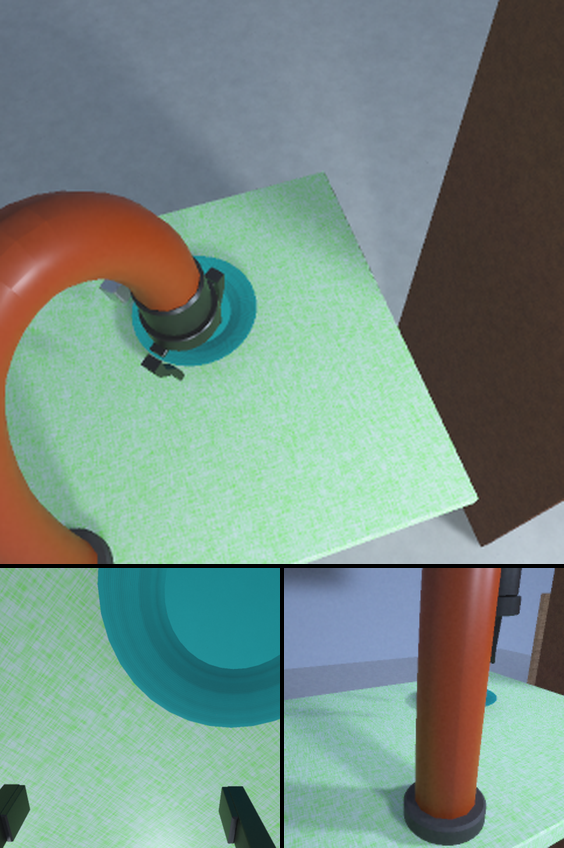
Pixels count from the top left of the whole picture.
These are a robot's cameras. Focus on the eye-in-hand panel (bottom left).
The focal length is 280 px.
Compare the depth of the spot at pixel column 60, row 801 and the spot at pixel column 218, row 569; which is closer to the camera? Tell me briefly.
The spot at pixel column 218, row 569 sits closer.

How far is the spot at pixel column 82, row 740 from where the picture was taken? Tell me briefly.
21.4cm or so.

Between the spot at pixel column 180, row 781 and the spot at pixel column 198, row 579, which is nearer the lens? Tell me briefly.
It's the spot at pixel column 198, row 579.

